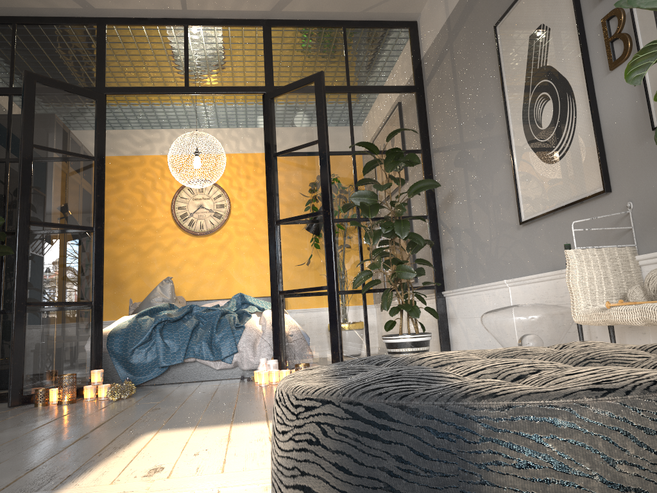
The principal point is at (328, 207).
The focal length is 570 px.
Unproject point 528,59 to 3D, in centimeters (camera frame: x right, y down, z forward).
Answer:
(109, -81, 309)

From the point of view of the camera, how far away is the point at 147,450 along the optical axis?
80.5 inches

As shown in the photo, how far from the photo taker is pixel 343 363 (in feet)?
3.42

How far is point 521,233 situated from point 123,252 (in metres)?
5.14

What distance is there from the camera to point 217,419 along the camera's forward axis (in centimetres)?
267

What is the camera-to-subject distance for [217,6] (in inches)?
183

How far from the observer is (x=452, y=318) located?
446cm

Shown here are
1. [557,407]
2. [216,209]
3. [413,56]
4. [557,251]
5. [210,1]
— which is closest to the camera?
[557,407]

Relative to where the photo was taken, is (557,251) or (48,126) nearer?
(557,251)

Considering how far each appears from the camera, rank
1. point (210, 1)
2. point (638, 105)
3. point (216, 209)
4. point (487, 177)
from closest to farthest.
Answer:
point (638, 105), point (487, 177), point (210, 1), point (216, 209)

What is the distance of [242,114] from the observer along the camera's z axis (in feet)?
22.9

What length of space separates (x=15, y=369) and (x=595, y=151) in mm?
3644

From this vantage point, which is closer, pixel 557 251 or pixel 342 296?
pixel 557 251

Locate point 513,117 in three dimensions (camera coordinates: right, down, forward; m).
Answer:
(1.07, -0.52, 3.28)

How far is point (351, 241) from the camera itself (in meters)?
4.59

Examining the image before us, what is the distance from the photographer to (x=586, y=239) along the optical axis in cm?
266

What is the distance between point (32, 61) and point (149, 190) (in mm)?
2731

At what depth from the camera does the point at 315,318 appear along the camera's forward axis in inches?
163

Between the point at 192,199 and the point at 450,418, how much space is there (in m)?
6.83

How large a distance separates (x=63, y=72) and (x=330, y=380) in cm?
455

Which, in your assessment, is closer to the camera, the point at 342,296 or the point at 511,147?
the point at 511,147

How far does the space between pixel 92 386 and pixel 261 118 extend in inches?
163

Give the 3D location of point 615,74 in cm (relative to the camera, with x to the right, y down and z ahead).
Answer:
(122, -56, 241)
